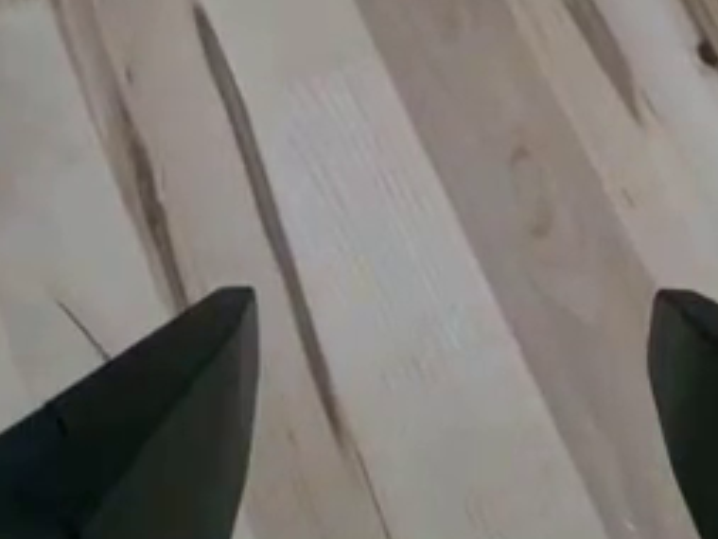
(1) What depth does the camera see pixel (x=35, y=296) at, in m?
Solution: 0.269 meters
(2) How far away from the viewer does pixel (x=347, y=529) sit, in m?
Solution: 0.259 meters
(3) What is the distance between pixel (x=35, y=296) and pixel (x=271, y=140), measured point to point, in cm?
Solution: 8.2 centimeters
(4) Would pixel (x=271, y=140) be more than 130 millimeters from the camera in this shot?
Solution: yes
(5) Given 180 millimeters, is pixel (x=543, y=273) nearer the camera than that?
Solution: no
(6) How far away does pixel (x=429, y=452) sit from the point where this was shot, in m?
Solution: 0.262 meters
